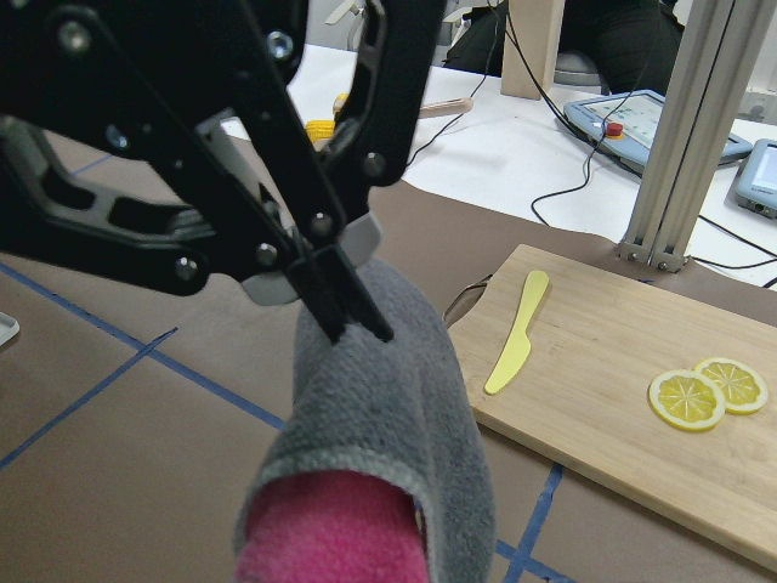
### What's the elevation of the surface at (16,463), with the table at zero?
It's 0.0 centimetres up.

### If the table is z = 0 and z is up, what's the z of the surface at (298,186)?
Its height is 33.4 centimetres.

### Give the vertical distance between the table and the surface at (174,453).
Its height is 0.0 centimetres.

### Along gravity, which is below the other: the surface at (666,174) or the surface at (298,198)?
The surface at (666,174) is lower.

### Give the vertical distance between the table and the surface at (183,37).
Its height is 37.2 centimetres.

